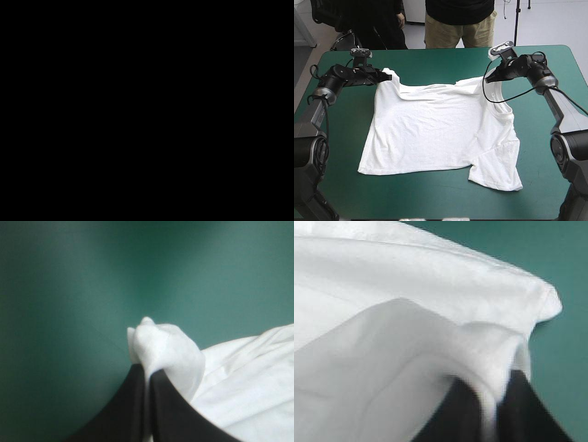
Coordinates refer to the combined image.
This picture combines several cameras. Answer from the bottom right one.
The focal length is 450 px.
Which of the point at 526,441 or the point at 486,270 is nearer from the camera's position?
the point at 526,441

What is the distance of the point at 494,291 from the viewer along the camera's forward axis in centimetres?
23.7

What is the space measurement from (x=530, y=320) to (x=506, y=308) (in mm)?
15

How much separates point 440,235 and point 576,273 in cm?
8.2

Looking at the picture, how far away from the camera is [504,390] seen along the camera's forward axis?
0.105 meters

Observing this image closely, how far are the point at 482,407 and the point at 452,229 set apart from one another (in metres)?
0.171

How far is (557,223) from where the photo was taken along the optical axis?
25.7 centimetres

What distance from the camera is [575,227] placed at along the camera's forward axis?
0.257m

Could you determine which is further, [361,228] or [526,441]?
[361,228]

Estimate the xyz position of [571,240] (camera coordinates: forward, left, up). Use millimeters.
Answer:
(255, -77, 54)

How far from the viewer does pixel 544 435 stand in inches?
3.42

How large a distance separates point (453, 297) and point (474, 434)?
149mm

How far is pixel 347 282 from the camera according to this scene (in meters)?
0.239

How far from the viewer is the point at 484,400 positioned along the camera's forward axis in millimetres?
102

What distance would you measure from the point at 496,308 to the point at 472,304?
0.042 ft

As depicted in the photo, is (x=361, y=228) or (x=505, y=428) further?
(x=361, y=228)

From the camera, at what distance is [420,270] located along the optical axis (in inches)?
9.22

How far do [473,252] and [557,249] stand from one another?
0.166 feet

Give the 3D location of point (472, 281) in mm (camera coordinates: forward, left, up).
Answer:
(235, -17, 26)

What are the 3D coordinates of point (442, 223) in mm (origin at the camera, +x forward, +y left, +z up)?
(256, -1, 62)

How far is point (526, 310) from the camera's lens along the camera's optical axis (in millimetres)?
239
